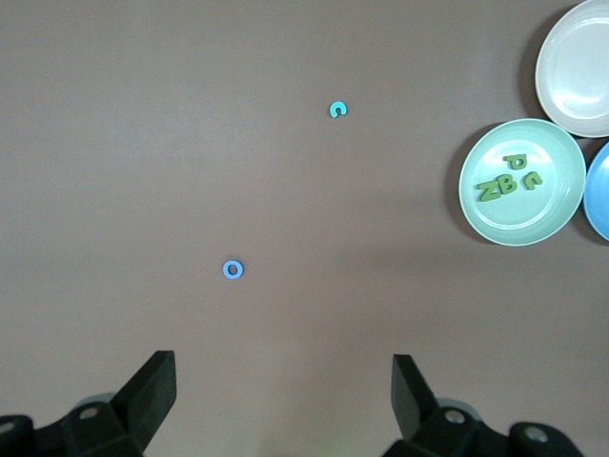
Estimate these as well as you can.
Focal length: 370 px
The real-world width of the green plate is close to 0.197 metres.
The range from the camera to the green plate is 0.588 metres.
